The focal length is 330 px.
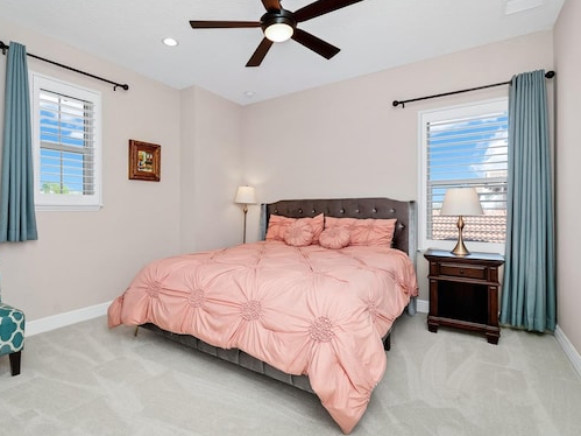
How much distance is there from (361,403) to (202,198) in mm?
3312

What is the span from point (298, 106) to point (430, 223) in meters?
2.33

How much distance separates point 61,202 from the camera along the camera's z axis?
3.12 metres

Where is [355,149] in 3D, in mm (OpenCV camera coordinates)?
(805, -867, 4230)

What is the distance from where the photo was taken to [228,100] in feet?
16.0

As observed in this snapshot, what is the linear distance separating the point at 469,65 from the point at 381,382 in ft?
10.6

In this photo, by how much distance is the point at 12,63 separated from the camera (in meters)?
2.64

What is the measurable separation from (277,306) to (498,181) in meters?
2.77

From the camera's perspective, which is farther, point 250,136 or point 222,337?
point 250,136

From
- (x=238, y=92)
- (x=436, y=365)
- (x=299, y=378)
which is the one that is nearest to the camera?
(x=299, y=378)

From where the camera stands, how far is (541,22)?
10.2ft

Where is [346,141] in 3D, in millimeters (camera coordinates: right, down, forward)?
(700, -988, 4297)

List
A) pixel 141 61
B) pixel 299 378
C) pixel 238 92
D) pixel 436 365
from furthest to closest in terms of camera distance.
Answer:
pixel 238 92 → pixel 141 61 → pixel 436 365 → pixel 299 378

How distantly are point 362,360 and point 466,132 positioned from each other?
9.55ft

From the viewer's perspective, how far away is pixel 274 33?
2264 millimetres

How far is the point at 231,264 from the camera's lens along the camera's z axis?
2.54 meters

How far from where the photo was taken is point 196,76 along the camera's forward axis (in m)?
4.01

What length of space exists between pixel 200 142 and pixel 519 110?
3525 millimetres

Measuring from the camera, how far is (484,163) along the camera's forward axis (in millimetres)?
3561

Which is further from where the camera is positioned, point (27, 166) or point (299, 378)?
point (27, 166)

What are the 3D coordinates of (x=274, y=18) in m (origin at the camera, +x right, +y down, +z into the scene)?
(-0.12, -1.32, 2.15)

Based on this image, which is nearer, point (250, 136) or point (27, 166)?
point (27, 166)

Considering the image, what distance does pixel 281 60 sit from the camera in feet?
12.0
